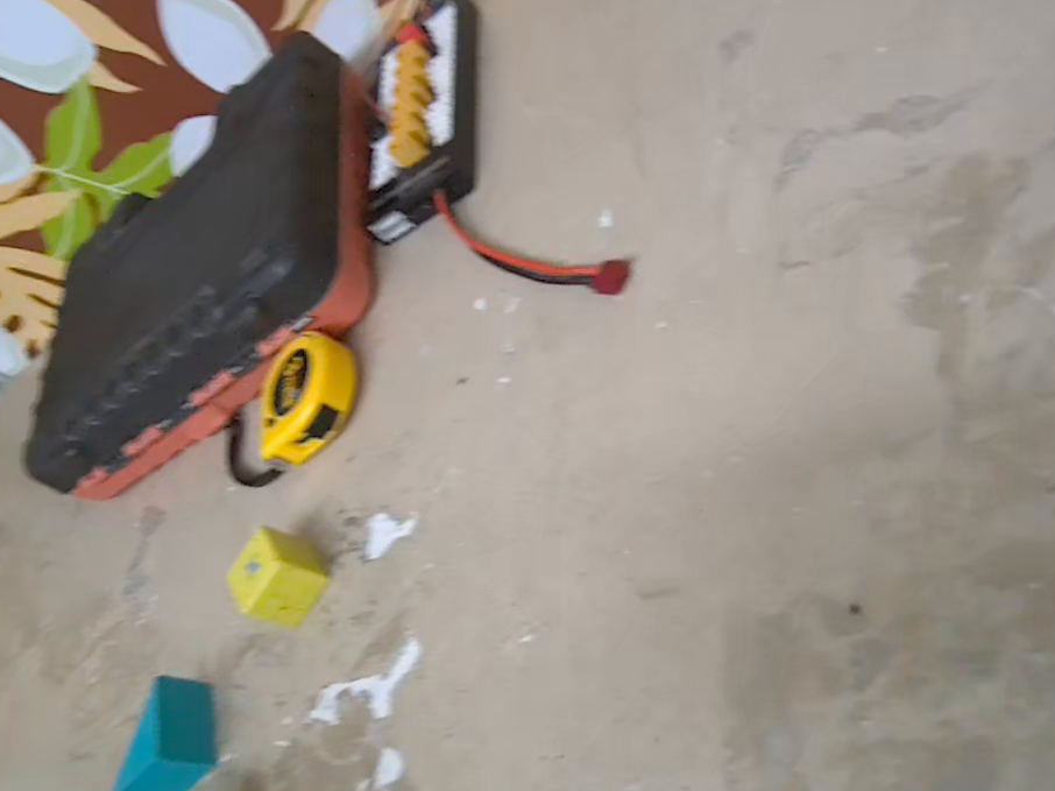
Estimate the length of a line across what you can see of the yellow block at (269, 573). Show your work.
Real size ~ 4.0 cm
Endpoints: (240, 554), (314, 604)
Apparent size = sqrt((314 - 240)**2 + (604 - 554)**2) = 89 px
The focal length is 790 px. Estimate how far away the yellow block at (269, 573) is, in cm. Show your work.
Depth = focal length * real size / apparent size = 790 * 4.0 / 89 = 35.5 cm
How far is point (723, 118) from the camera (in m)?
0.323
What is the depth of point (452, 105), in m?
0.416
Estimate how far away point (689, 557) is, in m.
0.265
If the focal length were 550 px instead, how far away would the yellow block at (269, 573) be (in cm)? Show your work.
Depth = focal length * real size / apparent size = 550 * 4.0 / 89 = 24.7 cm
